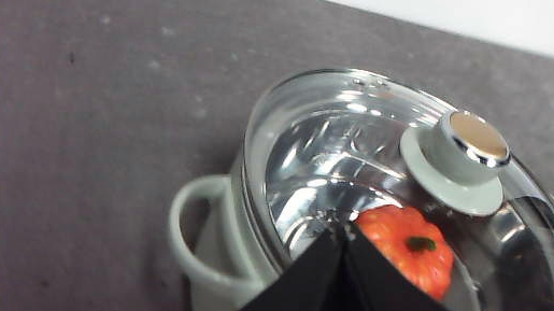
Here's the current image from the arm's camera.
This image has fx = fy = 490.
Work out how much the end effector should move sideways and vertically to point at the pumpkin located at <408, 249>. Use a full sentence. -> You point straight at the pumpkin located at <408, 249> after moving 0.043m right and 0.107m down.
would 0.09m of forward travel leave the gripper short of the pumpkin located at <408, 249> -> Yep
